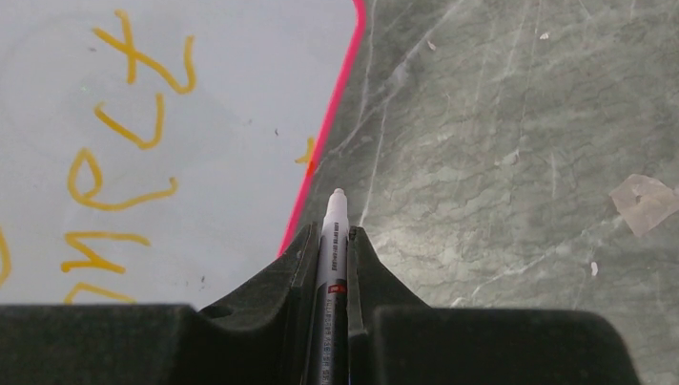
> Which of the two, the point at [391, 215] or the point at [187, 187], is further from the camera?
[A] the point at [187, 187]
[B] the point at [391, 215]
B
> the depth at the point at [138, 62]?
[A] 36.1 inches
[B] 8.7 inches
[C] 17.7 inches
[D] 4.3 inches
B
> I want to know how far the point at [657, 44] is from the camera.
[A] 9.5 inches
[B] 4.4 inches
A
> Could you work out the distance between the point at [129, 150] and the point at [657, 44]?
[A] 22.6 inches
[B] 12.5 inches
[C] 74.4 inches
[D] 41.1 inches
B
